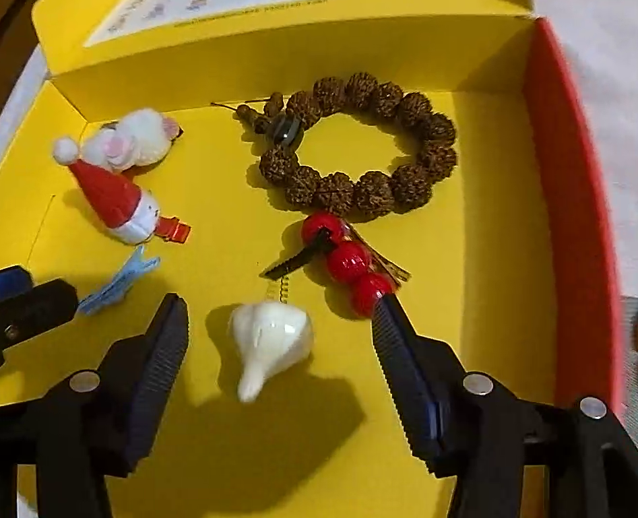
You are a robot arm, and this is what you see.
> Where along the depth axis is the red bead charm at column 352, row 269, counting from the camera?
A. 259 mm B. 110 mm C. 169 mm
C. 169 mm
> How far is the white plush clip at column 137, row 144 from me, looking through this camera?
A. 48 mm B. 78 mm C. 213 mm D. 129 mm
C. 213 mm
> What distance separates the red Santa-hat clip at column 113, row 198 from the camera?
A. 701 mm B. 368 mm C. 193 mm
C. 193 mm
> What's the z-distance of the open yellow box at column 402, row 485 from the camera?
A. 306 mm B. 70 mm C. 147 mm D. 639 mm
C. 147 mm
